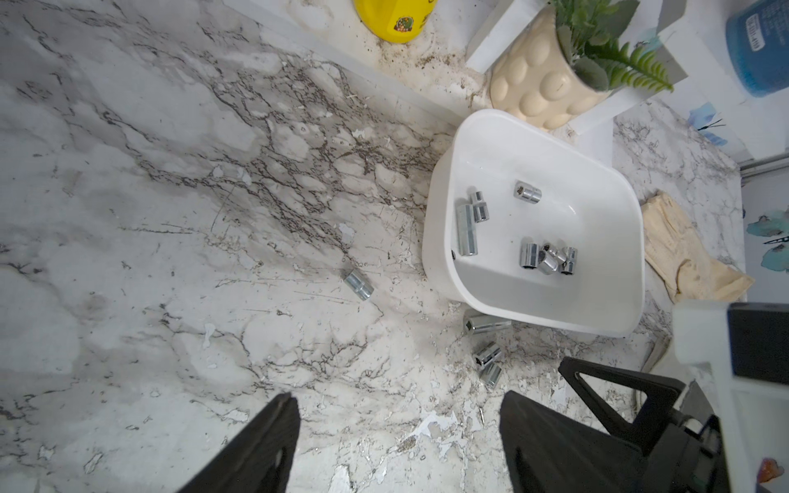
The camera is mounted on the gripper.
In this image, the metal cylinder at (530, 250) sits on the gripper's right.
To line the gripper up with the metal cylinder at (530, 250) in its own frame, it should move 15 centimeters right and 5 centimeters down.
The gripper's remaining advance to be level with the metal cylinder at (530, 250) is 21 centimeters.
